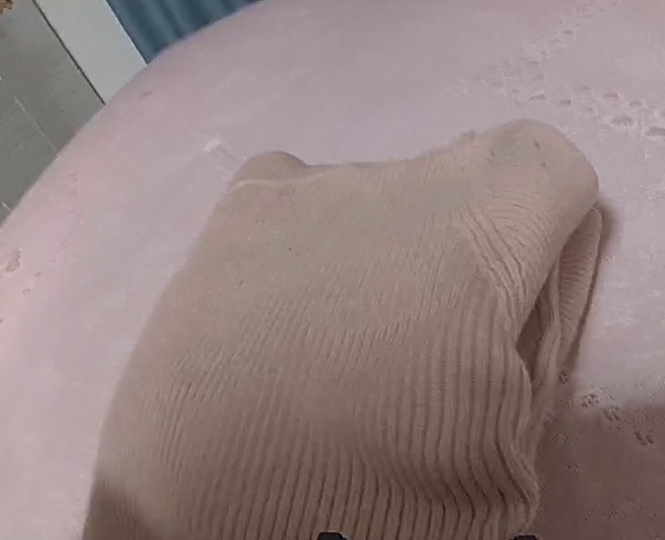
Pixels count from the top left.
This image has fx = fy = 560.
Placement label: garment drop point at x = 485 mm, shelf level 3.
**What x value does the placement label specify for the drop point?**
485 mm

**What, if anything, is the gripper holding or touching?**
Nothing clearly visible

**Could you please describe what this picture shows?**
A beige ribbed knit garment lies folded on a pale pink surface, with a patch of blue-grey and a white edge visible in the upper left background.

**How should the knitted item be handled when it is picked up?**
Gently, without stretching the knit

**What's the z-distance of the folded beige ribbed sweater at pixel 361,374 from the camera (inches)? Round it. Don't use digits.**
Six inches.

